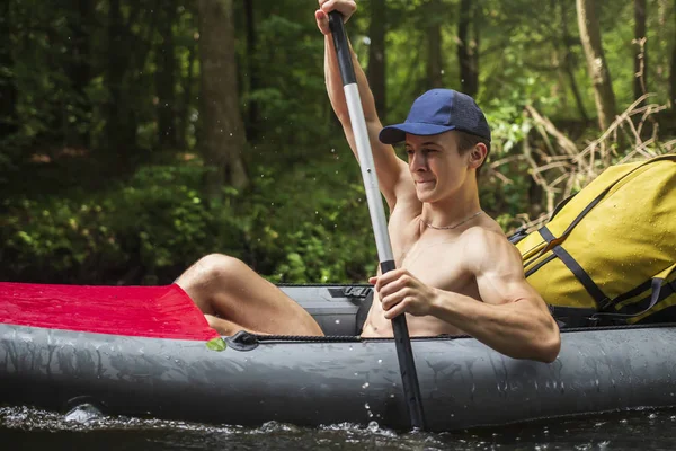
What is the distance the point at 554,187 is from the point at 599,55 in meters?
1.40

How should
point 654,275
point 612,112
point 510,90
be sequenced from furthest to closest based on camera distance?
1. point 510,90
2. point 612,112
3. point 654,275

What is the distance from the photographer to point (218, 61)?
772 cm

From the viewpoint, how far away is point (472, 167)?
313cm

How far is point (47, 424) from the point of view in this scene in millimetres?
2988

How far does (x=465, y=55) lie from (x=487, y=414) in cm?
851

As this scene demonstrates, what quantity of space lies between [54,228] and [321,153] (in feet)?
9.81

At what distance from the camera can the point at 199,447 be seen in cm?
290

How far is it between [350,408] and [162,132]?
795 centimetres

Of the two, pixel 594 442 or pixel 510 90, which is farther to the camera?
pixel 510 90

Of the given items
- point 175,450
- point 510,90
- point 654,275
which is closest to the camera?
point 175,450

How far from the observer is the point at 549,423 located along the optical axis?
3.13 metres

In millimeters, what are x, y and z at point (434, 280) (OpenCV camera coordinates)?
(325, 184, 3041)

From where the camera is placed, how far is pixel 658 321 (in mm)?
3609

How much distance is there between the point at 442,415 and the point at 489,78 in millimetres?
8741

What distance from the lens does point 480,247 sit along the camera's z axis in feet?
9.70

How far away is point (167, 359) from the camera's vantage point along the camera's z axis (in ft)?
9.70

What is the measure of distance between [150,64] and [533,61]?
4.67m

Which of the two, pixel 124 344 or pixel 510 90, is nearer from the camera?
pixel 124 344

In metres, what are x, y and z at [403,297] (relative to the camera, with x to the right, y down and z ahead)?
(0.20, 0.21, 2.70)

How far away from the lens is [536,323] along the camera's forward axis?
9.31 feet

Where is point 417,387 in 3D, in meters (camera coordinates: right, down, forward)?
(0.26, 0.52, 2.91)

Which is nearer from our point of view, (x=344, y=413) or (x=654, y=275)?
(x=344, y=413)
